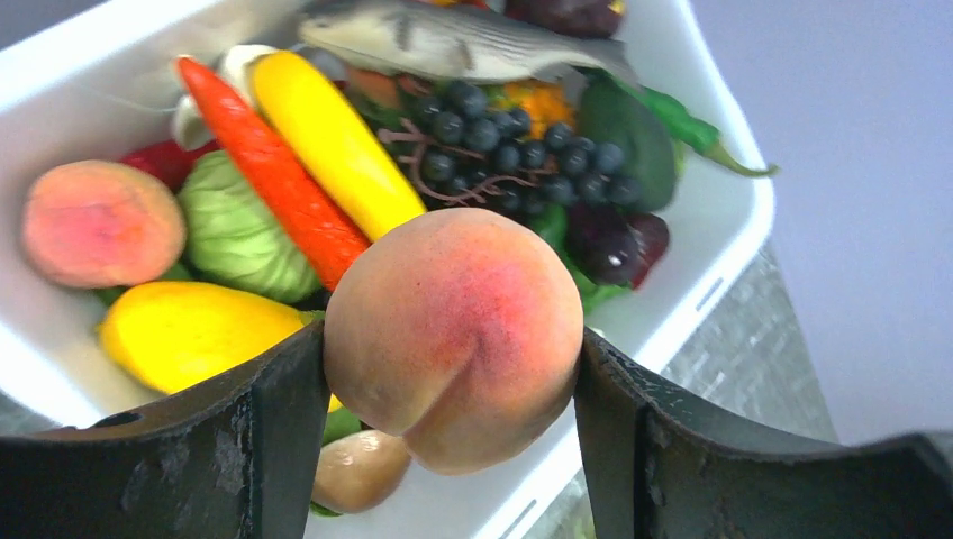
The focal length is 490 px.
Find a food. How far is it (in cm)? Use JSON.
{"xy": [103, 225], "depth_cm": 20.7}
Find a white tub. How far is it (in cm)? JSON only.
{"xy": [107, 51], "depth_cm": 18.4}
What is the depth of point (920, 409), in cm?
58.8
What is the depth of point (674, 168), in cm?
32.2
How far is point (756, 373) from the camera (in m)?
0.614
